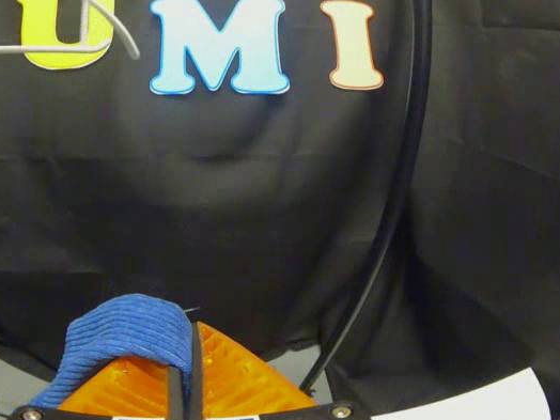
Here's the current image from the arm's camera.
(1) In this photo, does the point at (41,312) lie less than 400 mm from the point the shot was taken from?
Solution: No
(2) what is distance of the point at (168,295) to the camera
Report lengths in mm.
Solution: That's 1002 mm.
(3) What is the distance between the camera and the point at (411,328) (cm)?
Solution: Maybe 102.3 cm.
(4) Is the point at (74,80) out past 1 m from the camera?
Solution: No
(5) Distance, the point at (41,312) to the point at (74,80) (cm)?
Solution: My estimate is 84.5 cm.
